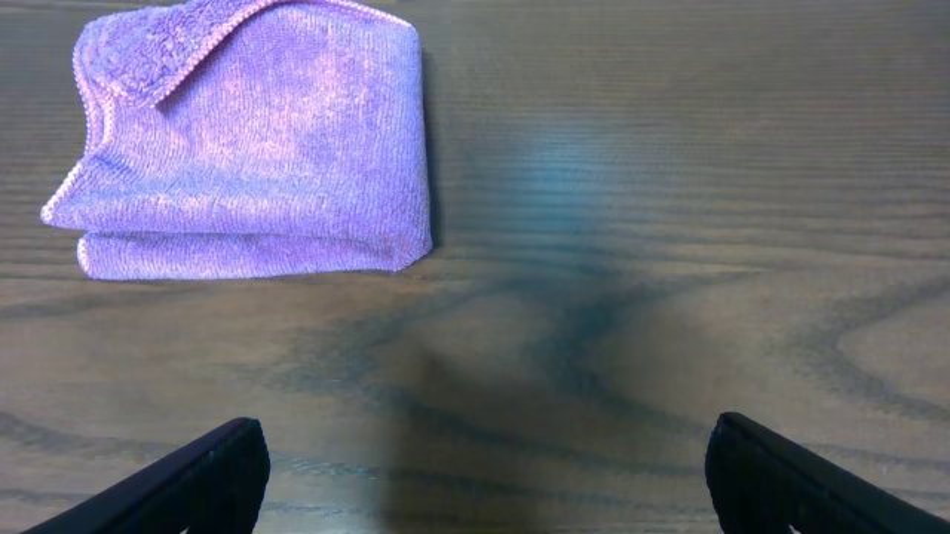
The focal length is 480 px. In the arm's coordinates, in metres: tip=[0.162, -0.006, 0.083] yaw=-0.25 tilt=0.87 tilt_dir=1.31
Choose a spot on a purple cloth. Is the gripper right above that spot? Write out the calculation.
Purple cloth: at (245, 177)
Going straight down, the gripper lands at: (474, 459)
Error right in the image ≈ -0.095 m
Error up in the image ≈ 0.106 m
Image right, in the arm's axes = (cos(yaw), sin(yaw)) = (cos(-0.25), sin(-0.25)) = (0.969, -0.247)
Image up, in the arm's axes = (-sin(yaw), cos(yaw)) = (0.247, 0.969)
Move = error right × image right + error up × image up = -0.095 × (0.969, -0.247) + 0.106 × (0.247, 0.969) = (-0.066, 0.126) m
Goal = tip + move = (0.162, -0.006) + (-0.066, 0.126) = (0.096, 0.120) m
Length of the move = √((-0.066)² + 0.126²) = 0.142 m
Lined up (within 0.02 m)? 0.142 ≥ 0.02, so no
